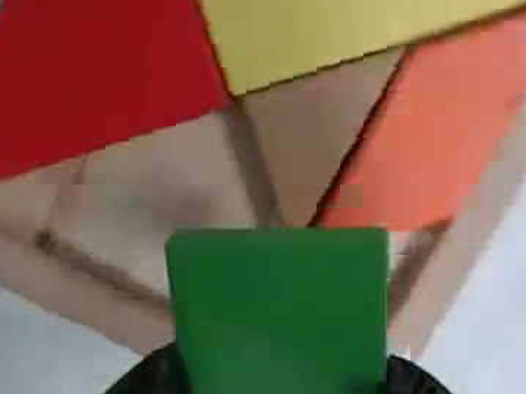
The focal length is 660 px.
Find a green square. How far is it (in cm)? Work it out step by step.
Location: (277, 308)
Opposite edges: (176, 330), (386, 330)
Size in pixels = 386 - 176 = 210 px
Actual size: about 3.6 cm
Depth = focal length * actual size / size in pixels = 660 * 3.6 / 210 = 11.3 cm
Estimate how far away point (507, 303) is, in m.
0.156
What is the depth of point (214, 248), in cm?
10.7
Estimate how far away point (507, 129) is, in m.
0.133
